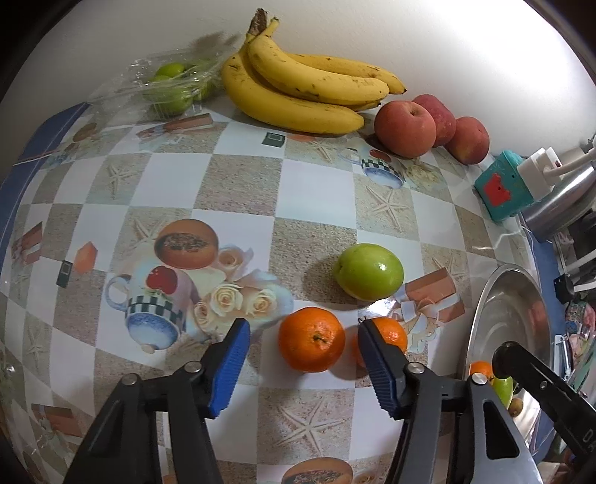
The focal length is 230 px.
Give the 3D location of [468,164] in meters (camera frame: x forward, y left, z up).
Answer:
(0.269, -0.266, 0.156)

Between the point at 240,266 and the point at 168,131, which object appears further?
the point at 168,131

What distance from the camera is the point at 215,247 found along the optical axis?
15.8 centimetres

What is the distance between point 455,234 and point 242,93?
0.881 feet

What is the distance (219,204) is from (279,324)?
0.103 m

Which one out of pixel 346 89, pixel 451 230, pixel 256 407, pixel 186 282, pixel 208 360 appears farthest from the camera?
pixel 451 230

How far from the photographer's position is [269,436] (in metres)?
0.119

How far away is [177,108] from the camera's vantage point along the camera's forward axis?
0.189 metres

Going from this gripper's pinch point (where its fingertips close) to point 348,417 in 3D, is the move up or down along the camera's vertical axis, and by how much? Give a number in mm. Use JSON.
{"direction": "down", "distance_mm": 75}

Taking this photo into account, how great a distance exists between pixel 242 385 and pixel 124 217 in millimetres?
166

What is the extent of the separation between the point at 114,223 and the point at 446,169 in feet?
1.273

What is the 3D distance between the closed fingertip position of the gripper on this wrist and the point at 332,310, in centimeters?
3.5

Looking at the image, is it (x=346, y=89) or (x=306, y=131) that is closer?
(x=346, y=89)

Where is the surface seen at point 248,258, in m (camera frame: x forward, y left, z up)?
(0.161, 0.038, 0.003)

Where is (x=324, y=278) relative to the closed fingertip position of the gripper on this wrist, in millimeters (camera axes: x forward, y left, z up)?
(35, -16, 23)

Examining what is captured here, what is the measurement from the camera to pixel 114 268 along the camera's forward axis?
0.137 m

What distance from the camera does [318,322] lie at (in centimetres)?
12.2

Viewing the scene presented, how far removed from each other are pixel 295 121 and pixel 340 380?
0.232 m

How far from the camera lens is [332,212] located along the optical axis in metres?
0.183

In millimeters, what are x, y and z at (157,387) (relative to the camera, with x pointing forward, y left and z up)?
(61, 52, -45)

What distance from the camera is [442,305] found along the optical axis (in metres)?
0.176

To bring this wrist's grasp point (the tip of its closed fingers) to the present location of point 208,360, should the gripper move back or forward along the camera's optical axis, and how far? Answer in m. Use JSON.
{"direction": "back", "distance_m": 0.054}

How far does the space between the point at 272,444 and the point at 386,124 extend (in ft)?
1.000

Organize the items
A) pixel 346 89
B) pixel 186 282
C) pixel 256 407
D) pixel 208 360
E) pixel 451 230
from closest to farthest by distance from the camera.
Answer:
pixel 208 360 → pixel 256 407 → pixel 186 282 → pixel 346 89 → pixel 451 230

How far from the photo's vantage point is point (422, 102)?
8.80 inches

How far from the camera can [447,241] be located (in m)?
0.200
